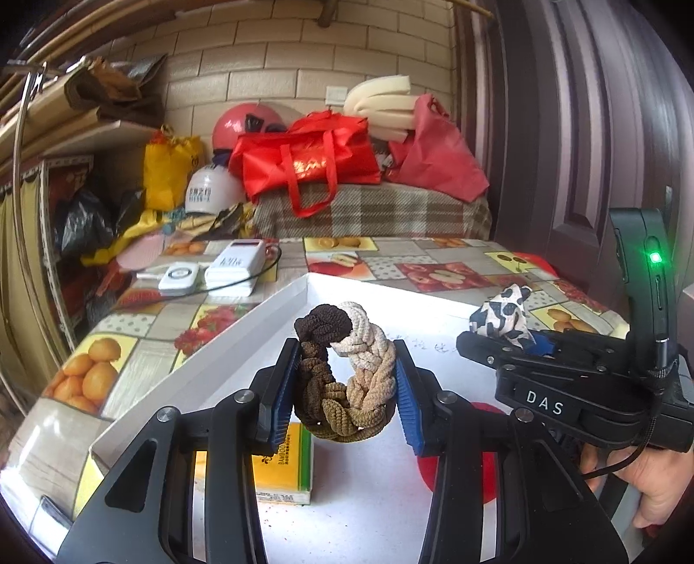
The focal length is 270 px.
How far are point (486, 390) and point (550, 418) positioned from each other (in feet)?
0.458

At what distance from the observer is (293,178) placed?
0.629 meters

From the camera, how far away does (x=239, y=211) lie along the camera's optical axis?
0.756 meters

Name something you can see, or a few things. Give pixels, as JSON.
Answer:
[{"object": "braided scrunchie", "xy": [345, 373]}]

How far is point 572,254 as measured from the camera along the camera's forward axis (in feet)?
2.054

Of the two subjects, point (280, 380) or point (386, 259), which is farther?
point (386, 259)

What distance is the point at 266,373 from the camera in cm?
9.1

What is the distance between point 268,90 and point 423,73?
66.1 centimetres

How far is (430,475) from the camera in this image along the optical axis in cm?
12.2

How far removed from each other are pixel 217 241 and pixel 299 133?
1.182 feet

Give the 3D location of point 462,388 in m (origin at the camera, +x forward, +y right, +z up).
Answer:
(0.210, 0.107, -0.094)

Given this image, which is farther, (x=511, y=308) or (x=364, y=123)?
(x=364, y=123)

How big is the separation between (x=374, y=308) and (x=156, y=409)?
0.246 m

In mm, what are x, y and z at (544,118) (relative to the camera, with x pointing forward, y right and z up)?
(619, 728, 599)

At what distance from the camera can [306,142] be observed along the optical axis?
2.112ft

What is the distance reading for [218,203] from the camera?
719 millimetres

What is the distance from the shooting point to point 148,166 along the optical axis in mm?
585

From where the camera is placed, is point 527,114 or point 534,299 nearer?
point 534,299
